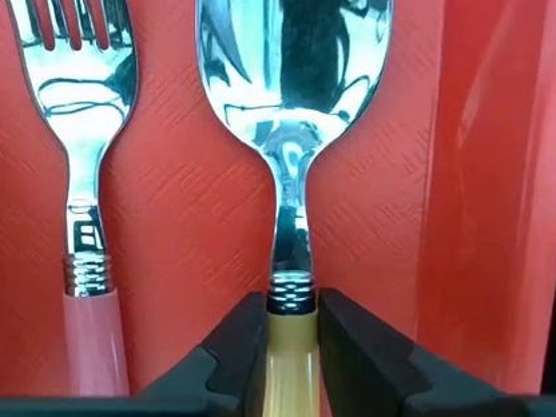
Q1. Which object has less sideways clearance from the picture's right border, the yellow-handled metal spoon at 293,150 or the red-handled metal fork at 87,191?
[A] the yellow-handled metal spoon
[B] the red-handled metal fork
A1. [A] the yellow-handled metal spoon

Q2. If the arm carries something sideways from the red-handled metal fork at 87,191 to the yellow-handled metal spoon at 293,150, which direction does it move across the picture, right or left?
[A] right
[B] left
A2. [A] right

